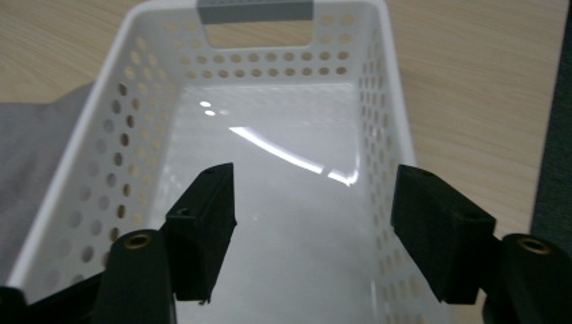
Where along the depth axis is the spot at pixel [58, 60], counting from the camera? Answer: 29.2 centimetres
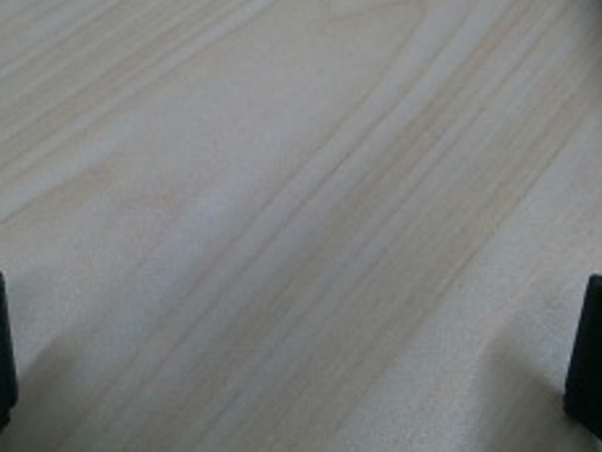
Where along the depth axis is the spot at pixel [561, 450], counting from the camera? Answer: 10.0 centimetres
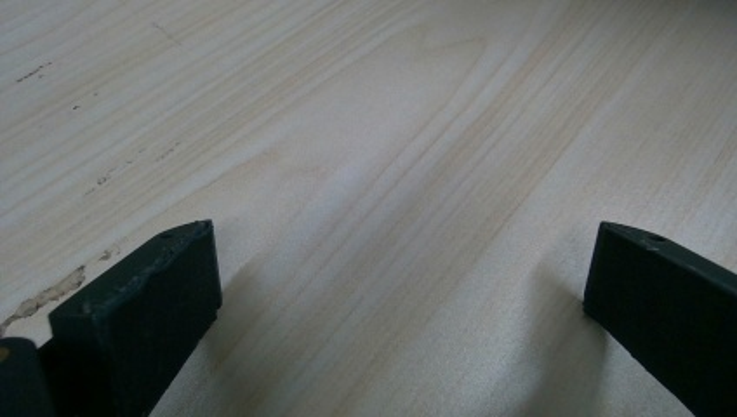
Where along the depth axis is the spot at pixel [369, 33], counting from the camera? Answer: 14.5 centimetres
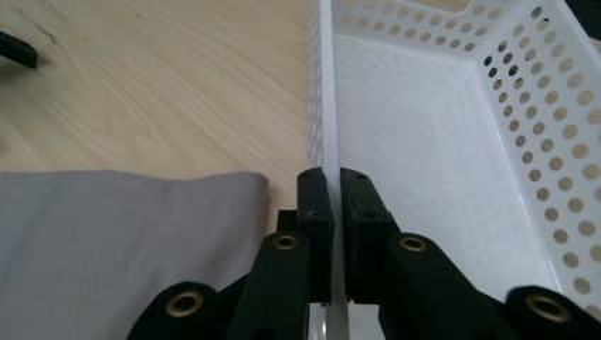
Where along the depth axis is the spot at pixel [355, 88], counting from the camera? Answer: 25.7 centimetres
